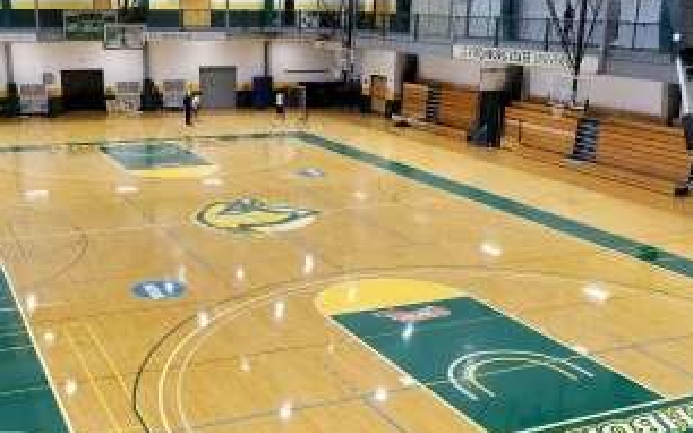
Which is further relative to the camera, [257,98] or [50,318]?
[257,98]

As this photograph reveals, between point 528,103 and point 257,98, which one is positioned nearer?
point 528,103

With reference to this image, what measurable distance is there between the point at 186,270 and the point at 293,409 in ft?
19.4

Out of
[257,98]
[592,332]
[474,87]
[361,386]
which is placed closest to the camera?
[361,386]

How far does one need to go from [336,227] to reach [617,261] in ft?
20.3

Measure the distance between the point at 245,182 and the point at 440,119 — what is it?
43.8 feet

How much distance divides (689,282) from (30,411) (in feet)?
40.6

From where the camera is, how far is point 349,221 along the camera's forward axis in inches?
765

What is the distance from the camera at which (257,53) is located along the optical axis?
40.0m

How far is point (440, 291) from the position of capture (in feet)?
48.4

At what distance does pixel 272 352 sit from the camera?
11838 millimetres

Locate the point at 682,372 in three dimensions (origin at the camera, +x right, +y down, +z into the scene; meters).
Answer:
(4.81, 2.25, 11.78)

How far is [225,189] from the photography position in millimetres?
22451

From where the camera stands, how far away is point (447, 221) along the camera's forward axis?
19.8 metres

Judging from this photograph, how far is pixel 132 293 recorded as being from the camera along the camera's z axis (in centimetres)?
1401

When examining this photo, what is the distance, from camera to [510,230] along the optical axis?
62.8 ft

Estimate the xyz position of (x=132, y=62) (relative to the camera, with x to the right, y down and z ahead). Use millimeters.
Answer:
(-10290, -7404, 36960)

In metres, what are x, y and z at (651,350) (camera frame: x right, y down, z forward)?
(4.66, 2.06, 12.54)

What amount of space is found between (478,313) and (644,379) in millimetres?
3008

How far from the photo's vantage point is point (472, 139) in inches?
1226

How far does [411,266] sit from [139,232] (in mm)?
6369

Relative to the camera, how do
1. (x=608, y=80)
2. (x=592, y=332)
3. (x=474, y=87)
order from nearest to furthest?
(x=592, y=332)
(x=608, y=80)
(x=474, y=87)

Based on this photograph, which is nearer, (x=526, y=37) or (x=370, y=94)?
(x=526, y=37)
